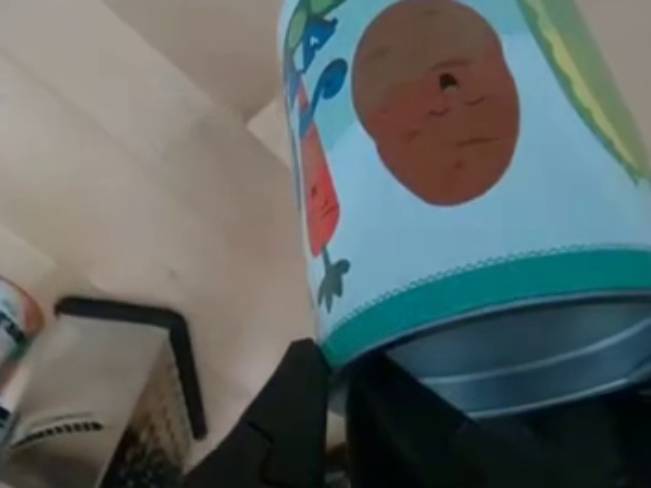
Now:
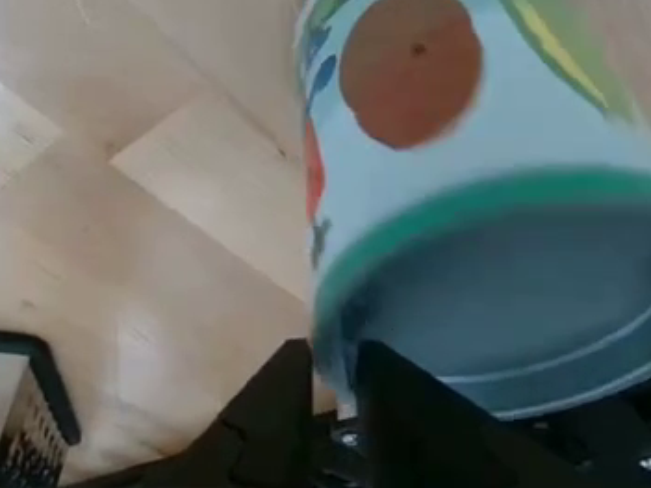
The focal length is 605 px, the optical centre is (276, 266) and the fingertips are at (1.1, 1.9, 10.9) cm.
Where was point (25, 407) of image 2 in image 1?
[161, 376]
